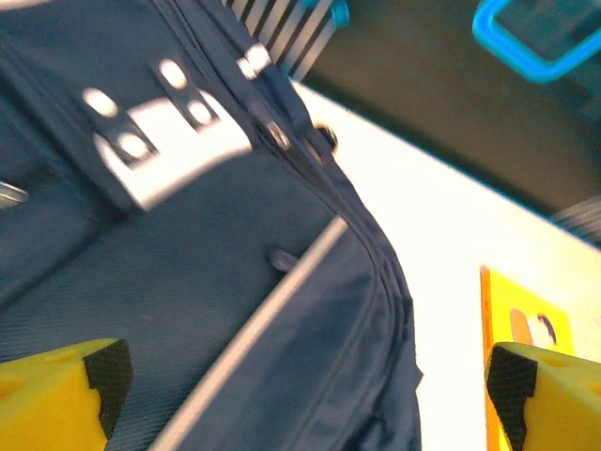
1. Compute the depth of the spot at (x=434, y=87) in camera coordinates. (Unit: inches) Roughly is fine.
I'd say 17 in.
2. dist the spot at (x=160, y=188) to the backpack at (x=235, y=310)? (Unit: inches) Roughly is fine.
They're about 4 in apart.
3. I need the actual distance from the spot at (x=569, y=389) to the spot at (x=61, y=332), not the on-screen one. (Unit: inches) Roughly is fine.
Roughly 8 in in a straight line.
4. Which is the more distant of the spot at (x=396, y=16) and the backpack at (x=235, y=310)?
The more distant is the spot at (x=396, y=16).
